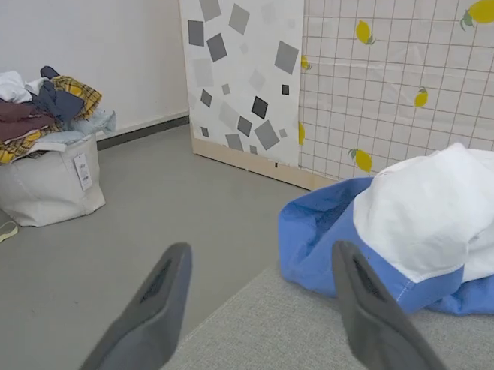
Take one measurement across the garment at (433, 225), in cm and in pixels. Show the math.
Actual size: about 11.9 cm
Edges: (431, 307), (436, 153)
Size in the image = sqrt((436 - 431)^2 + (307 - 153)^2) = 154 px
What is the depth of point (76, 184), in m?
1.183
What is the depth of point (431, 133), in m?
0.990
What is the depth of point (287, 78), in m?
1.194
